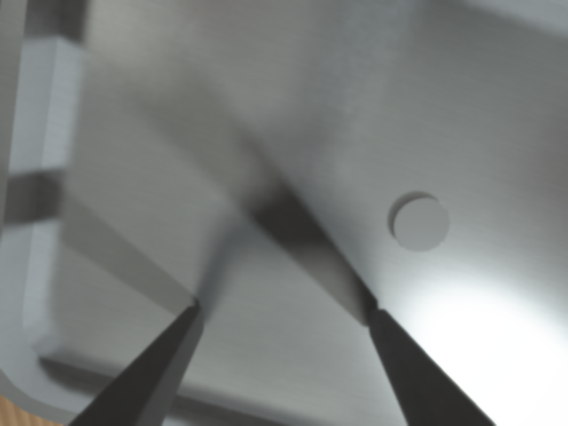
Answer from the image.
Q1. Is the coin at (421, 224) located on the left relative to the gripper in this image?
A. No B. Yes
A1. A. No

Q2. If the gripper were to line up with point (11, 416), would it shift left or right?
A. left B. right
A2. A. left

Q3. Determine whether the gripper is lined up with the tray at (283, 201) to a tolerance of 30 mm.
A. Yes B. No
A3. B. No

